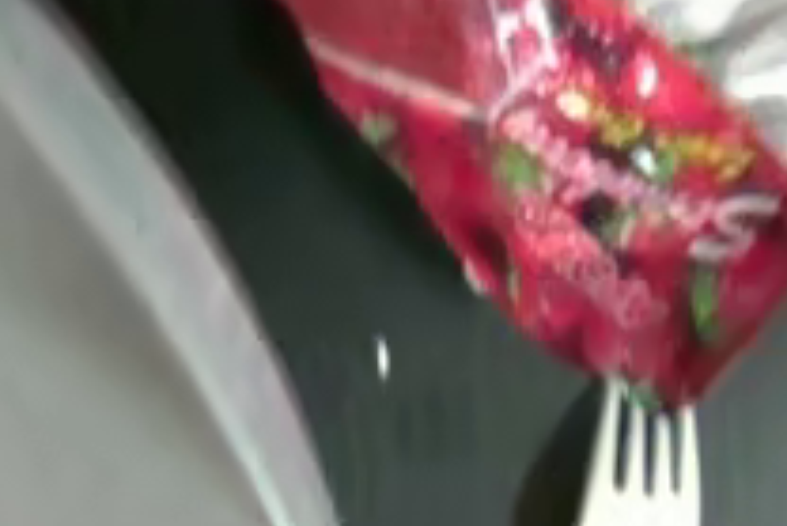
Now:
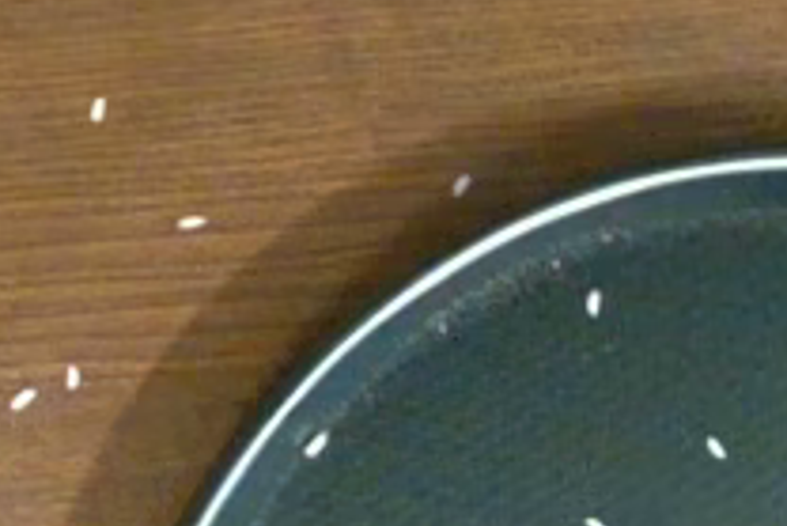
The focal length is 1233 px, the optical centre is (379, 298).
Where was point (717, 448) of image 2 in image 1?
out of view
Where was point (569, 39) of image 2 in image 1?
out of view
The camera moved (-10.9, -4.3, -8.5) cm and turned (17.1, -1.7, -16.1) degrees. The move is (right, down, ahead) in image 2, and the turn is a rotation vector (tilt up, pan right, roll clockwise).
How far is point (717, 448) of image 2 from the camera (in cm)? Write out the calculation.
Same point in image 1: out of view, so can't triangulate
Depth by eye ≈ 32.3 cm
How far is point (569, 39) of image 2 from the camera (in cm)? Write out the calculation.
Same point in image 1: out of view, so can't triangulate
Depth by eye ≈ 33.1 cm
